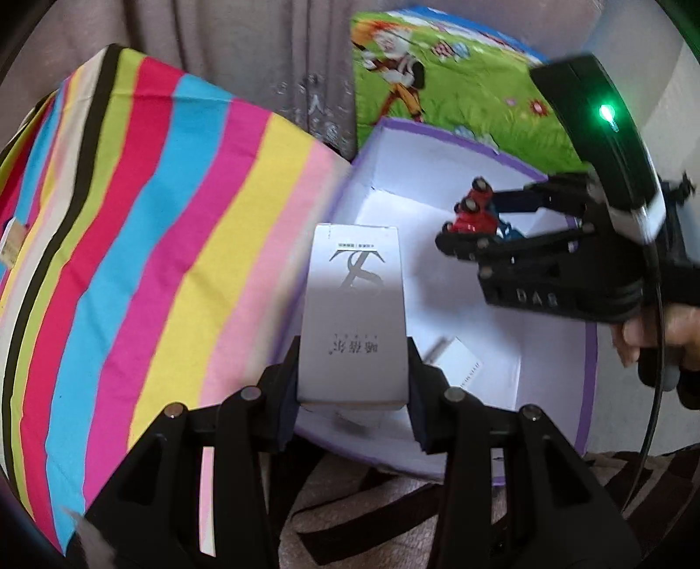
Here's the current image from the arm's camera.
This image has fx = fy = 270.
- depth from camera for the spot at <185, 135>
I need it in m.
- Somewhere near 0.192 meters.
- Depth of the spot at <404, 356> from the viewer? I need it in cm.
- The spot at <404, 356> sits about 10.2 centimeters away.
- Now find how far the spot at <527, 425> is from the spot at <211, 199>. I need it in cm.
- Roughly 25.1 centimeters.
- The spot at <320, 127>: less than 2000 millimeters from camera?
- yes
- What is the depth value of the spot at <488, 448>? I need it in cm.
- I'd estimate 5.4 centimeters.
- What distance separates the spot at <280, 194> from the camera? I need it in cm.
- Maybe 21.9 centimeters.
